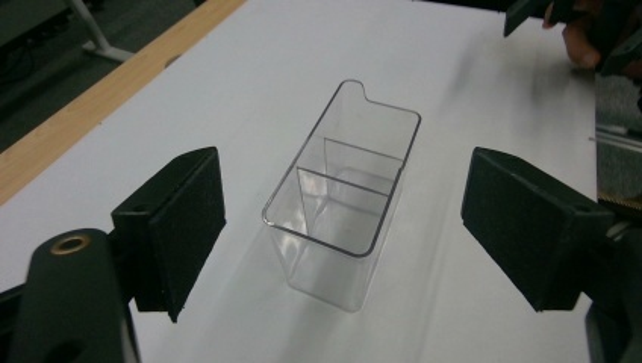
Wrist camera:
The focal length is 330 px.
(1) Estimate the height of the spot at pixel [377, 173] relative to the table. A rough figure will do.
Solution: Its height is 25 millimetres.
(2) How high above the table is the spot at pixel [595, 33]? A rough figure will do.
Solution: Its height is 53 millimetres.
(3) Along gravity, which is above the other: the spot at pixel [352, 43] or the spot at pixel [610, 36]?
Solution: The spot at pixel [610, 36] is higher.
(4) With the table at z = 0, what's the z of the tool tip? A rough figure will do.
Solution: The tips are 165 millimetres up.
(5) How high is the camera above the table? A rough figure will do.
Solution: It's 257 millimetres up.
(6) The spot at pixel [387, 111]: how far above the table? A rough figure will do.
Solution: Its height is 87 millimetres.
